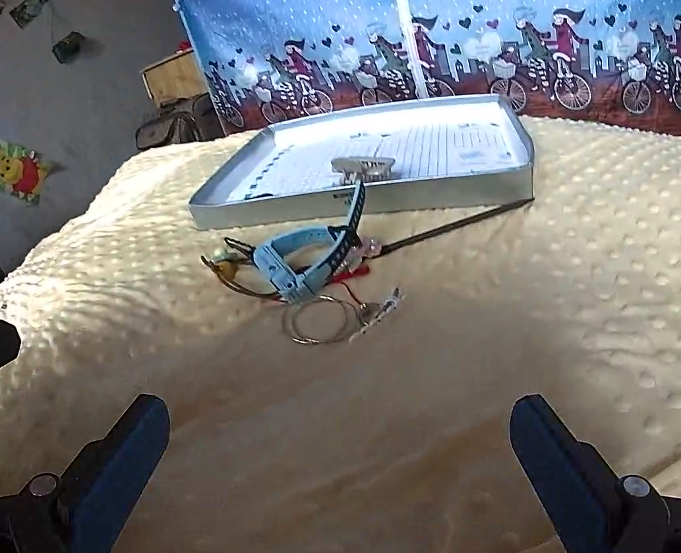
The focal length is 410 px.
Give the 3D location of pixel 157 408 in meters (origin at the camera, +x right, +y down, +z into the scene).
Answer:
(-0.049, 0.035, 0.096)

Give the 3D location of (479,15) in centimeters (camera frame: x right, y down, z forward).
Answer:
(33.4, -62.6, 78.4)

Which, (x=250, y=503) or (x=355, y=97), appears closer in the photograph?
(x=250, y=503)

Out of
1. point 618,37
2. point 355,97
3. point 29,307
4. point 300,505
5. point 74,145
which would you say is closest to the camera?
point 300,505

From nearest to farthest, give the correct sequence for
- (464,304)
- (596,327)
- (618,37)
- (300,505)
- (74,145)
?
(300,505) < (596,327) < (464,304) < (618,37) < (74,145)

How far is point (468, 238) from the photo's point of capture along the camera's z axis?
0.996 feet

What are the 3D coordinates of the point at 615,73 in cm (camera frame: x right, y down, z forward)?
(67.8, -50.3, 73.5)

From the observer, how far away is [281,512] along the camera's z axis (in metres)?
0.15

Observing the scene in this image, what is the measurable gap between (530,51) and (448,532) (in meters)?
1.01

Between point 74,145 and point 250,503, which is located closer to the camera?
point 250,503

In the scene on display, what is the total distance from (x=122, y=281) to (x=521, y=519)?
37.2 cm

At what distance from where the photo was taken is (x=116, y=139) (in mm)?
2132

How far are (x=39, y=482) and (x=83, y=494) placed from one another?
0.47 inches

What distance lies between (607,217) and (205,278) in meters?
0.34

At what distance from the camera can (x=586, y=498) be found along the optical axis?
60mm

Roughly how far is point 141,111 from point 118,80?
274 mm

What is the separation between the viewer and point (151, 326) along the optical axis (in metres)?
0.30

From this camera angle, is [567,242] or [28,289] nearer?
[567,242]

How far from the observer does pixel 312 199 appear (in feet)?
1.19

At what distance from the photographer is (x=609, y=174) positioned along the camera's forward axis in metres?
0.30

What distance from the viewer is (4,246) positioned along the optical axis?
1.57 m

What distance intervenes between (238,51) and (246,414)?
4.079 ft

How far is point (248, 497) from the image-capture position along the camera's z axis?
15.8 cm
